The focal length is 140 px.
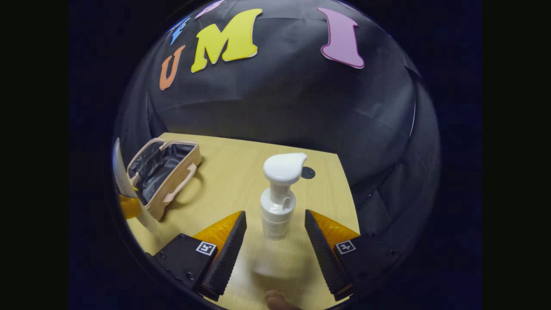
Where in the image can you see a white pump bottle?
[277, 202]

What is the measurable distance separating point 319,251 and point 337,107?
1.793 feet

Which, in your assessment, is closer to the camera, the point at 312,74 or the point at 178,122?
the point at 312,74

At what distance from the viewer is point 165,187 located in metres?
0.284

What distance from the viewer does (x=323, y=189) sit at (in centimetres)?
38.4

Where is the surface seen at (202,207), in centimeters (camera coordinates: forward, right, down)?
(31.6, -17.7, 11.3)

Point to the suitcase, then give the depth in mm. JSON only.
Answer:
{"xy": [183, 172], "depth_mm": 356}

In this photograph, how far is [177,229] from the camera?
0.837ft

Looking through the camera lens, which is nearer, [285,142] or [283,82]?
[283,82]

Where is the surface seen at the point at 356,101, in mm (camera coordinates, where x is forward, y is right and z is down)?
(428, 328, -296)

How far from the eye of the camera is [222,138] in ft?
2.000

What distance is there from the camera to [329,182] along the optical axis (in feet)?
1.342

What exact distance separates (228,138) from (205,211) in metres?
0.408

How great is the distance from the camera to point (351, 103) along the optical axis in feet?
1.433

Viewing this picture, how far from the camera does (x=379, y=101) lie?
1.310 ft

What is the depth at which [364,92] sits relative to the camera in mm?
393

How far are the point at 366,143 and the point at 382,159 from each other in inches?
7.23

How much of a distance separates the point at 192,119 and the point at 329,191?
68.9 cm

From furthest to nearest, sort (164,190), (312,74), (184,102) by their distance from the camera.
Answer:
(184,102)
(312,74)
(164,190)
